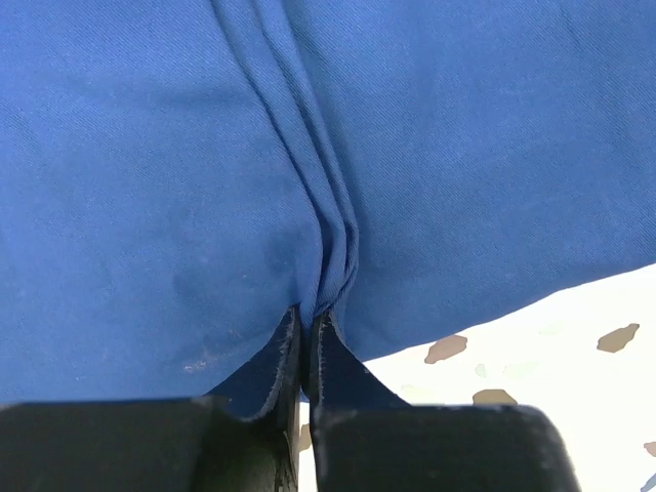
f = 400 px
Let me know the depth of pixel (624,51). [centimeters] Leave out the unit.
13.6
Is the blue cloth at (154,154) less than 30 cm out from the lens?
yes
Next, the distance between pixel (146,68) and the blue cloth at (154,154). [centimeters] Leave out the unit.
2.9
Find the depth of pixel (365,222). [centimeters] Leave out the unit.
15.5
